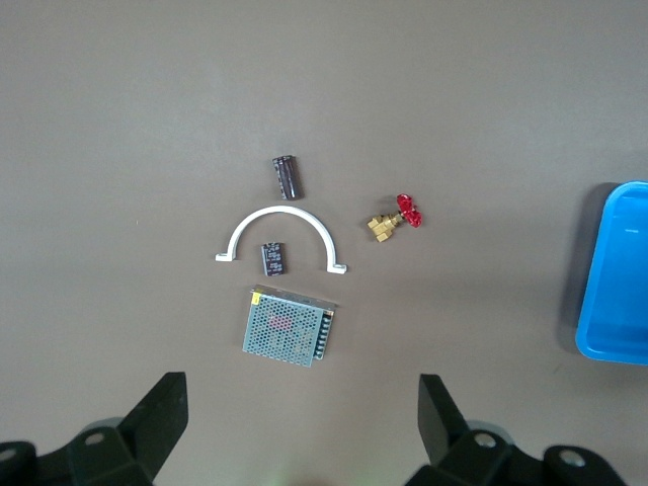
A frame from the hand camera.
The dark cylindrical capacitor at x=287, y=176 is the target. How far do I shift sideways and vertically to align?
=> About 4.8 centimetres left and 12.8 centimetres up.
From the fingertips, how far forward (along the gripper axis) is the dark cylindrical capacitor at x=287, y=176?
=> Still 41.4 centimetres.
